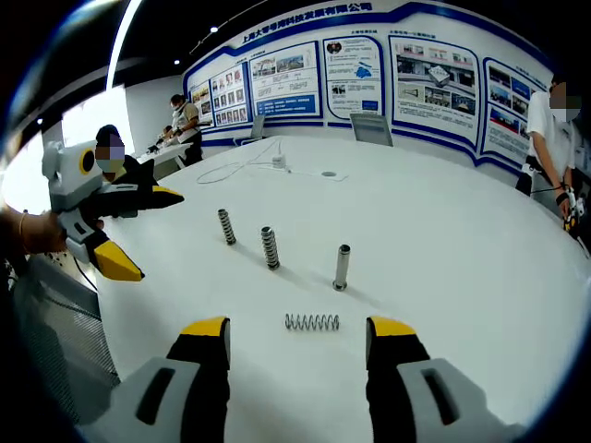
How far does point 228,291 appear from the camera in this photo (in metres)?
0.216

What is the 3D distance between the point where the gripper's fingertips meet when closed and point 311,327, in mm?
61

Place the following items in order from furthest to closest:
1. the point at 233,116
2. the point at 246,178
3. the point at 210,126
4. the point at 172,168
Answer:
the point at 210,126 > the point at 233,116 > the point at 172,168 > the point at 246,178

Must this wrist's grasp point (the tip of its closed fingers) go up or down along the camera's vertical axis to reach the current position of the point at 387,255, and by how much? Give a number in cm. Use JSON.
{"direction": "up", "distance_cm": 2.5}

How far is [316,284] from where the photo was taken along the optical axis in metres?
0.219

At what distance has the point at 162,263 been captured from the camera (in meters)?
0.258

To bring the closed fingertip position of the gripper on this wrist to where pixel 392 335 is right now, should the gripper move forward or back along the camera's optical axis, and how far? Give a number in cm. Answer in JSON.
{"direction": "back", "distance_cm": 5.2}

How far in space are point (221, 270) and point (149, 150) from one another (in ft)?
11.427

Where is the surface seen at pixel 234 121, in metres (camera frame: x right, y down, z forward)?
(-1.141, -1.890, 2.923)

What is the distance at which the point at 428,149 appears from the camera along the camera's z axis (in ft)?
5.179

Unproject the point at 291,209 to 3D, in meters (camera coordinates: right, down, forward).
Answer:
(-0.014, -0.037, 0.370)

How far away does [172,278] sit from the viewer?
233mm

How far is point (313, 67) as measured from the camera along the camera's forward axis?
5.687 ft

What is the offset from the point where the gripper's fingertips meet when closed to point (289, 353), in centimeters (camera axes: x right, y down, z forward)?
(-1.3, 5.3, 2.6)

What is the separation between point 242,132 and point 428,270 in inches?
135.27

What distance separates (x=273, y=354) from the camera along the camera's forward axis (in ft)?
0.495

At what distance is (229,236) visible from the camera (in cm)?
28.4

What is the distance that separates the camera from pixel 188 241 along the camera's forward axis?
0.304 m

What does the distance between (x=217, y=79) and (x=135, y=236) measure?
3.711 meters

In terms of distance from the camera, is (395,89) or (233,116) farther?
(233,116)

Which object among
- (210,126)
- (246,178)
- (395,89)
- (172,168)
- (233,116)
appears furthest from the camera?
(210,126)

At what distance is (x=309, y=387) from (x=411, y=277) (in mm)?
175

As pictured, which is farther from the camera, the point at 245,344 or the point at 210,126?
the point at 210,126

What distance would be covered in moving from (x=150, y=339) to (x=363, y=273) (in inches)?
10.83

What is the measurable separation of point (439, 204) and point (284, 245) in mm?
359

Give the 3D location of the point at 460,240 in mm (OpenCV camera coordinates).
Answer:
(283, 21, 254)

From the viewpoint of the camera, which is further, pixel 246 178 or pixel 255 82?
pixel 255 82
